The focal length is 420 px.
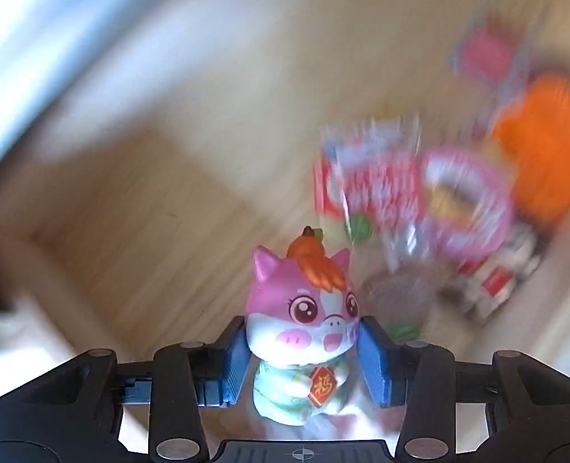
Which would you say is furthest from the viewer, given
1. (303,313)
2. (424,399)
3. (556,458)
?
(303,313)

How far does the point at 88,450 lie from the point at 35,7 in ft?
0.53

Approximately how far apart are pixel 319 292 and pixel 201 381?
4.3 centimetres

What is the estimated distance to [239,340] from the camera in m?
0.12

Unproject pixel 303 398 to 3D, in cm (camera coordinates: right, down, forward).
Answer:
(0.6, 5.3, 12.7)

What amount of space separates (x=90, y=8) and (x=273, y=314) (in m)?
0.13

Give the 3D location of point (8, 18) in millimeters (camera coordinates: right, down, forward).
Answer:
(-117, -87, 131)

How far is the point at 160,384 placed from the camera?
0.267 ft

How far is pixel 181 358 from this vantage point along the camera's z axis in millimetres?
93

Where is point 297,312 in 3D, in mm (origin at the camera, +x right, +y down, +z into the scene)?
(4, 24, 120)

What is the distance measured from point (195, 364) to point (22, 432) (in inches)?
1.94

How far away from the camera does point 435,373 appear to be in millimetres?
84

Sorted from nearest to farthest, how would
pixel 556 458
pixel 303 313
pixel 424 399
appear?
pixel 556 458
pixel 424 399
pixel 303 313

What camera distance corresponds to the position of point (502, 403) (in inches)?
2.69

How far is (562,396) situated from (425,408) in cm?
3.0

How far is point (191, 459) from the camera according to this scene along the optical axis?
5.7 cm

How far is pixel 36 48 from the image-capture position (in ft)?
0.42

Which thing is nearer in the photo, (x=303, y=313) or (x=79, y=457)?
(x=79, y=457)

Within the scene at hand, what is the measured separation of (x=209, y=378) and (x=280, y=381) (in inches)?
1.40

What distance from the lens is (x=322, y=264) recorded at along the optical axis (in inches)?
4.92

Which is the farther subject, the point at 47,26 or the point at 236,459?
the point at 47,26

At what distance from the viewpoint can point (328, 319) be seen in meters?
0.12
